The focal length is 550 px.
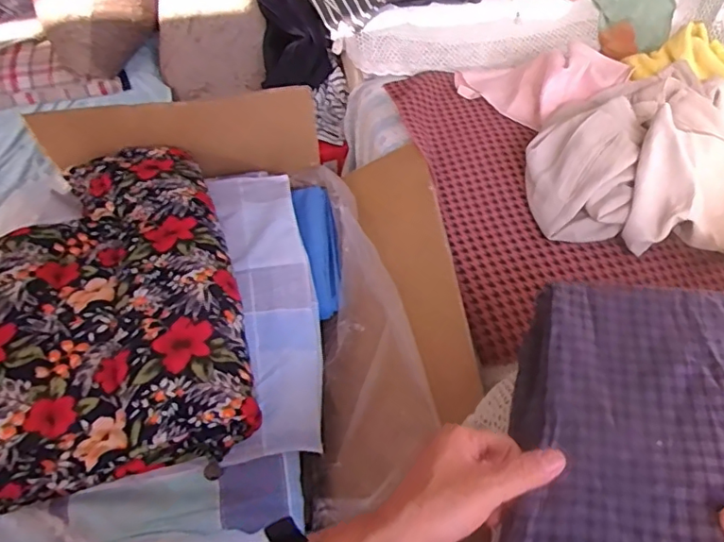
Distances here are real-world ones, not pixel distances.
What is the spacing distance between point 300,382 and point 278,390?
0.025 metres

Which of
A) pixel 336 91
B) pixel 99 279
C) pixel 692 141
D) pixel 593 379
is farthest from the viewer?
pixel 336 91

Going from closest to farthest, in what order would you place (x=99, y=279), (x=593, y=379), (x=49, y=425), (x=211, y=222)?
1. (x=593, y=379)
2. (x=49, y=425)
3. (x=99, y=279)
4. (x=211, y=222)

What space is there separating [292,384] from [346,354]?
0.288 ft

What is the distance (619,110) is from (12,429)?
79.9 cm

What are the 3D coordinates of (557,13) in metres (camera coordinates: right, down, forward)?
(0.393, -0.519, 1.038)

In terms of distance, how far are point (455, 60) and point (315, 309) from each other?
624 millimetres

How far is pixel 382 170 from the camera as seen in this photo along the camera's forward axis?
852 mm

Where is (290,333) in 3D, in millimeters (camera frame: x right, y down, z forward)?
(-79, 70, 640)

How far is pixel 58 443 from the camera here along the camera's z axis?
511 mm

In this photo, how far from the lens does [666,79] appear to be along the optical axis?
2.520 ft

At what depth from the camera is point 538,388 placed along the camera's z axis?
429 mm

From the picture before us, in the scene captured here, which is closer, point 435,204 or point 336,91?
point 435,204

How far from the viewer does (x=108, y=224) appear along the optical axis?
0.679 meters

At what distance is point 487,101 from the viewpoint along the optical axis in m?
0.923

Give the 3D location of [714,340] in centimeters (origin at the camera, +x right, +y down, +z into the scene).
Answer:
(28.5, 5.6, 42.1)

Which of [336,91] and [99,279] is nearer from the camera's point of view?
[99,279]

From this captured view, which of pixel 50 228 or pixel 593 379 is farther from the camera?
pixel 50 228

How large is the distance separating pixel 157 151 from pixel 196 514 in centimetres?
49.6

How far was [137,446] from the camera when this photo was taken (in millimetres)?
509

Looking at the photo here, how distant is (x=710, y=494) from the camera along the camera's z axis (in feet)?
1.164

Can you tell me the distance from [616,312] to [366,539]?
0.896 feet

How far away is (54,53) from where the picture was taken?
43.48 inches
